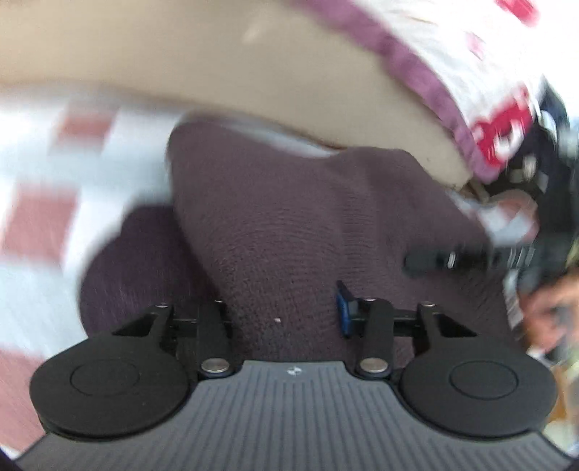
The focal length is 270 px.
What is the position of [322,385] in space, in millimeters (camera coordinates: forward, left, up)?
(57, -7, -37)

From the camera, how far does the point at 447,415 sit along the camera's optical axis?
0.041 metres

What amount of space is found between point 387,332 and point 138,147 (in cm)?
30.2

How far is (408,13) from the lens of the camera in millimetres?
231

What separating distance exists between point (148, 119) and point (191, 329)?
30.7 cm

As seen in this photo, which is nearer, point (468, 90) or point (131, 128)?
point (131, 128)

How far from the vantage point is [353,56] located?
0.292 m

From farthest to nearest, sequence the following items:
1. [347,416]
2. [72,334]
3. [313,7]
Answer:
[313,7] → [72,334] → [347,416]

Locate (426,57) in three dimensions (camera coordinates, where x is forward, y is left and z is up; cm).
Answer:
(28.3, -18.5, 23.8)

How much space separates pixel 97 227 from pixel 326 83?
31.2 cm

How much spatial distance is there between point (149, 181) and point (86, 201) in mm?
69

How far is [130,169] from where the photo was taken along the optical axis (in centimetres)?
24.0

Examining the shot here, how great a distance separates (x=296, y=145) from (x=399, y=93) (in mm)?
182

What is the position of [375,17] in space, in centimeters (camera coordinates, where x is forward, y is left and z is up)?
(23.3, -9.8, 25.0)

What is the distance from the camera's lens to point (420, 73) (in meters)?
0.308

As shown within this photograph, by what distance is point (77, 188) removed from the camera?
0.195 m

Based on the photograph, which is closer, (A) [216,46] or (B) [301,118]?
(A) [216,46]

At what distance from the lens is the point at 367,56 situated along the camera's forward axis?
0.968ft

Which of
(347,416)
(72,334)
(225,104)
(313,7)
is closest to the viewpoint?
(347,416)

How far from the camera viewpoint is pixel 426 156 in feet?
1.609

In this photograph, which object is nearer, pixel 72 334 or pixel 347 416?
pixel 347 416

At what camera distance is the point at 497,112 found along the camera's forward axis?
0.419 meters

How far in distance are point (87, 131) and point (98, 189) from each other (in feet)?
0.342
